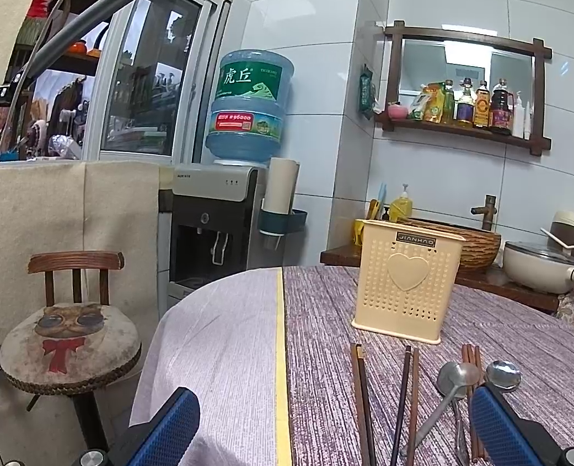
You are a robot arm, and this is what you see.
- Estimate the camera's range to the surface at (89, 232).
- Estimated at 86.0 cm.
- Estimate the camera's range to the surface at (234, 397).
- Estimated at 27.5 cm.
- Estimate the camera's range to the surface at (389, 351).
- Estimated at 39.2 cm.
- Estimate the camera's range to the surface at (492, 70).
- Estimated at 118.1 cm.
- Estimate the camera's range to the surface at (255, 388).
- Estimated at 29.4 cm.
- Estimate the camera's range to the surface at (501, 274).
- Estimated at 100.8 cm.
